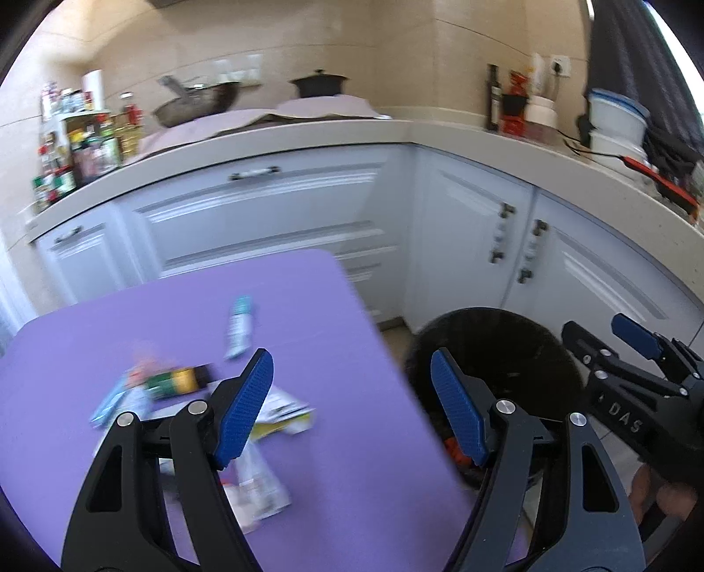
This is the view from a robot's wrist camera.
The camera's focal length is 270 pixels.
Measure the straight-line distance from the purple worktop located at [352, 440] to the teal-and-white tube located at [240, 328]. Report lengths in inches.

6.1

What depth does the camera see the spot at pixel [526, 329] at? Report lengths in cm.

36.1

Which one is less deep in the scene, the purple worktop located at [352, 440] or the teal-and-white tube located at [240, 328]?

purple worktop

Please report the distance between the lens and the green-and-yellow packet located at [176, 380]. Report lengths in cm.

18.7

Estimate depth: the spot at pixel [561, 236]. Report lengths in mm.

321

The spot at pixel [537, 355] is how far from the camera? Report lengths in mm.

348

